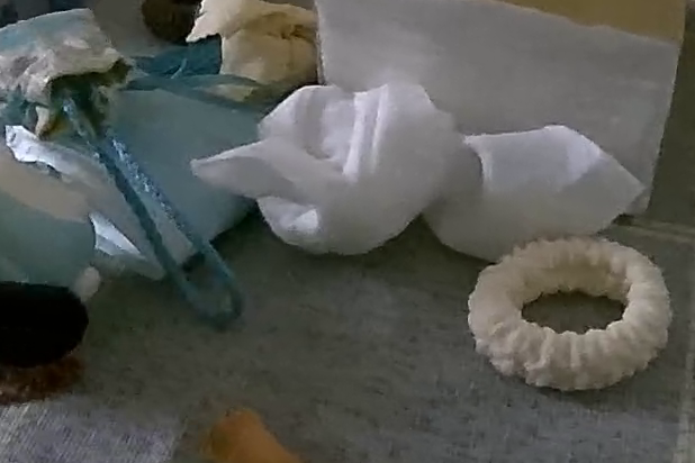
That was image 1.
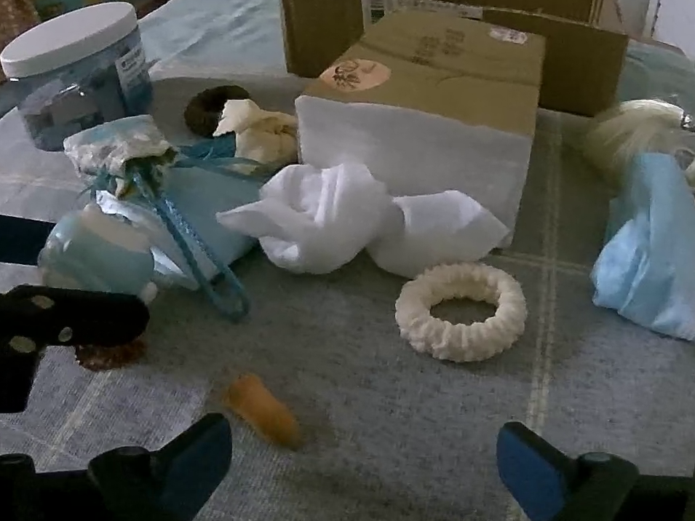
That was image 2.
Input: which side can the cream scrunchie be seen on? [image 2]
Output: right
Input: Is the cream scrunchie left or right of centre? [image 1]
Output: right
